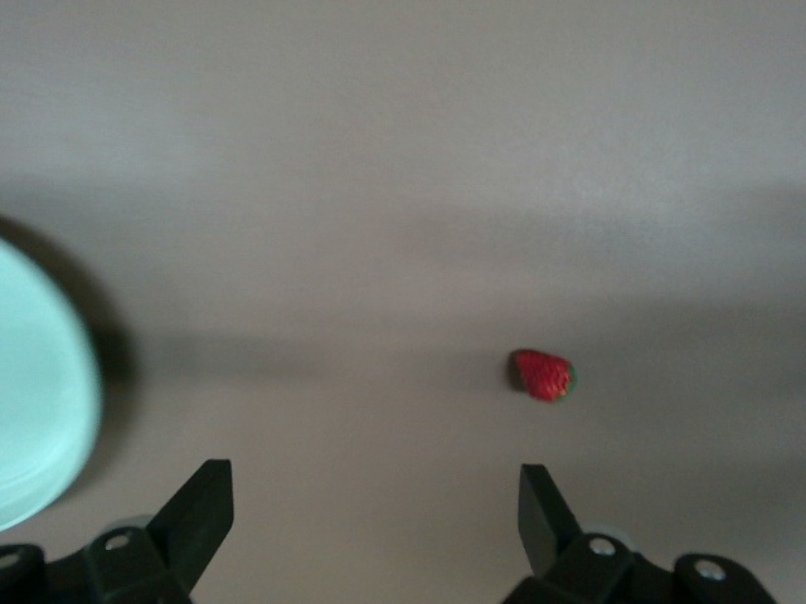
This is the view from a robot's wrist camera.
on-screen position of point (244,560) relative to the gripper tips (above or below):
Below.
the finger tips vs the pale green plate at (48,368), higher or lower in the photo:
Lower.
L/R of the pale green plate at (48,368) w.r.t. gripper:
Left.
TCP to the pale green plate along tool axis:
0.13 metres.
